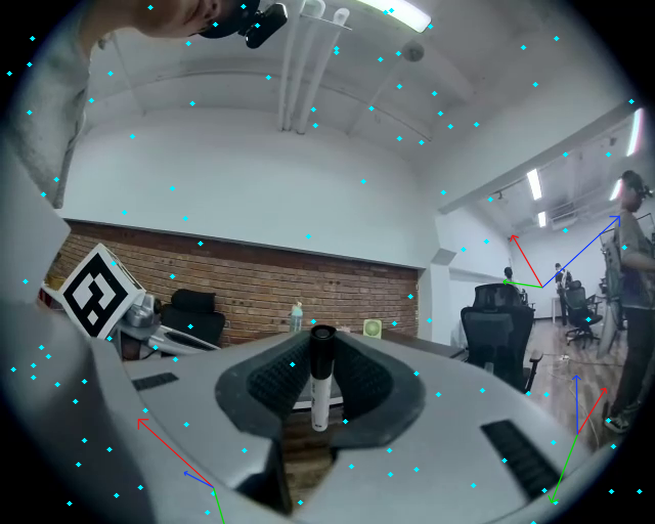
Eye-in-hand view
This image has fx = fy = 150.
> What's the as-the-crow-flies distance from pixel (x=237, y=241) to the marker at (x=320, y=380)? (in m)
1.21 metres
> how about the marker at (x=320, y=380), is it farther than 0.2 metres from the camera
no
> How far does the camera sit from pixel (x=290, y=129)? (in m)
1.44 metres
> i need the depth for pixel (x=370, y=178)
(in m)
1.63 metres
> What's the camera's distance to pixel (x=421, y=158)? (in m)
1.83 metres
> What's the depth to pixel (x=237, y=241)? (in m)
1.09 metres
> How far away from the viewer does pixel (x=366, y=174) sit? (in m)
1.63 metres
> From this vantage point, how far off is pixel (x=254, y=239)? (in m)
1.11 metres
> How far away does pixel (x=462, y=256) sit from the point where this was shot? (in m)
1.94 metres
